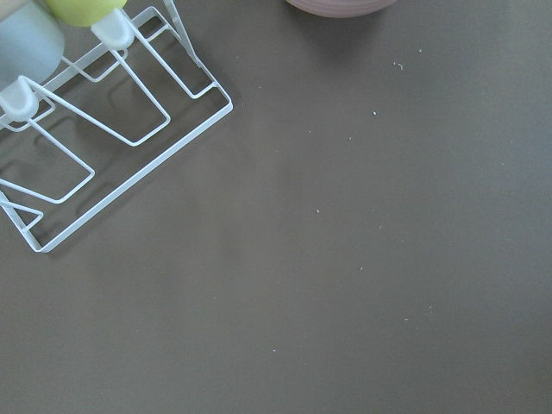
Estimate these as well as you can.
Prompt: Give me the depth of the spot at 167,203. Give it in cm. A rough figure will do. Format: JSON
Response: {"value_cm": 38}

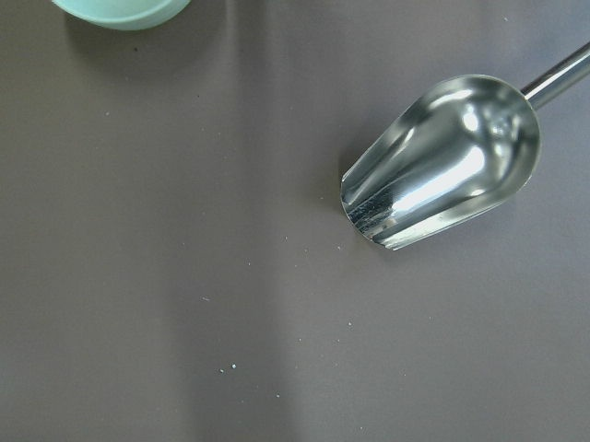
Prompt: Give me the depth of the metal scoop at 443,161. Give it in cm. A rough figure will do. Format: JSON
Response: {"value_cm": 32}

